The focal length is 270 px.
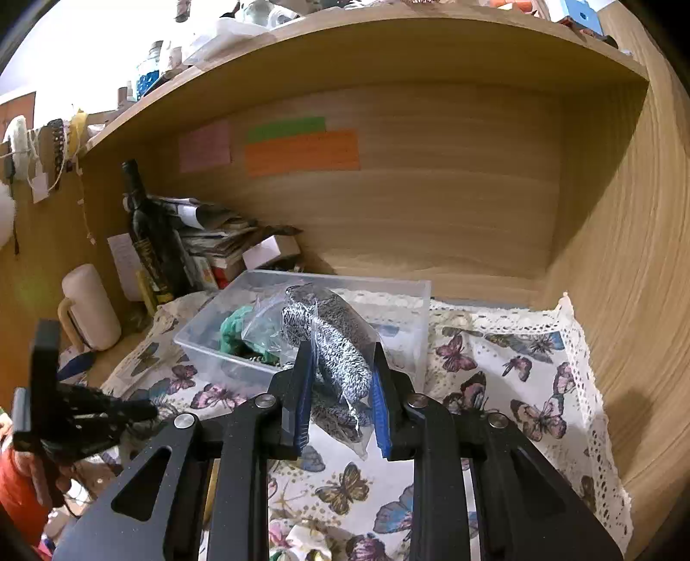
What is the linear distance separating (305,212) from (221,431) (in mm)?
410

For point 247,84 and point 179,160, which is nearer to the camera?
point 247,84

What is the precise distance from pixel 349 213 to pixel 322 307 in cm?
32.2

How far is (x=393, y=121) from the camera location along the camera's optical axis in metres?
0.320

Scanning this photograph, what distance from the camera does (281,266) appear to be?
441 mm

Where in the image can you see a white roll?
(91, 307)

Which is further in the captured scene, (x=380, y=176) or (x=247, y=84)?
(x=380, y=176)

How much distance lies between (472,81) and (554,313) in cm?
33.0

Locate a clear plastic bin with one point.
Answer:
[388,294]

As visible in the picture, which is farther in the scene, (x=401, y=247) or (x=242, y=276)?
(x=401, y=247)

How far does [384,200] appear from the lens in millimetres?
386

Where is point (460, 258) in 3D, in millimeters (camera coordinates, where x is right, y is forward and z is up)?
(194, 390, 44)

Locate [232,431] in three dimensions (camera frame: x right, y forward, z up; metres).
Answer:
(-0.028, 0.059, -0.039)

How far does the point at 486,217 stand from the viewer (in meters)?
0.344

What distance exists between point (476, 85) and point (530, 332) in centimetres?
34.2

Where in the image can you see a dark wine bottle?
(147, 233)

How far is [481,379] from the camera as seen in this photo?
9.59 inches

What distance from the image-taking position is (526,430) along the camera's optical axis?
0.592 ft

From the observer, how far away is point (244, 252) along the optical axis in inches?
16.55

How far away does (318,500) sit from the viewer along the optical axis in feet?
0.538
